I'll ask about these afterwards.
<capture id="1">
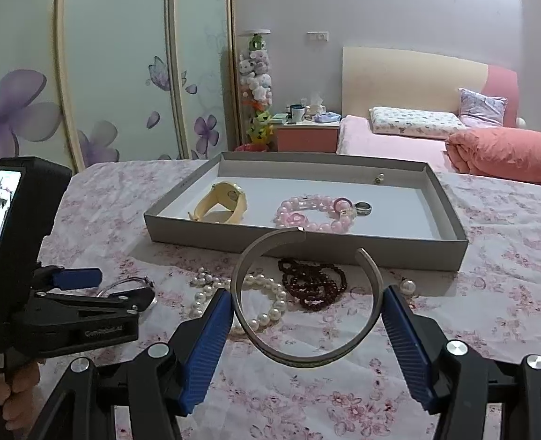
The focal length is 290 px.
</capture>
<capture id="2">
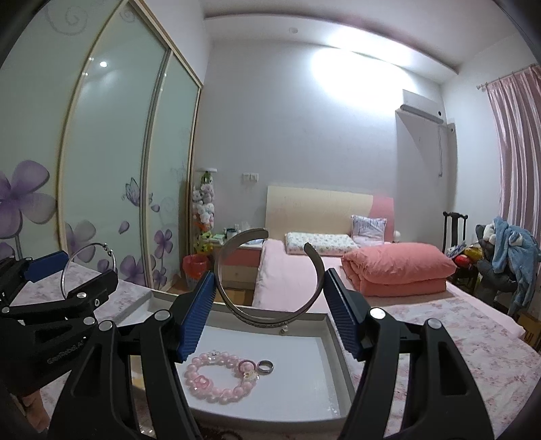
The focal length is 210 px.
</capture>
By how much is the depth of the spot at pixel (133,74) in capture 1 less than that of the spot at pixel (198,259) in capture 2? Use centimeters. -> 81.6 centimeters
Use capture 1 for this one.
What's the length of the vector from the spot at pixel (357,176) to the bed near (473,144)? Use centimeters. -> 97.9 centimeters
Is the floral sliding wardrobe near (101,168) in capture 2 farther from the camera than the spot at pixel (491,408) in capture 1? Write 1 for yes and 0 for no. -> 1
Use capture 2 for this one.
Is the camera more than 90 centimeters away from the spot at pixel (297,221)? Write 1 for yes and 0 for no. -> 1
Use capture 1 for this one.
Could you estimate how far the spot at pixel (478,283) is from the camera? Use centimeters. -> 20.8 centimeters
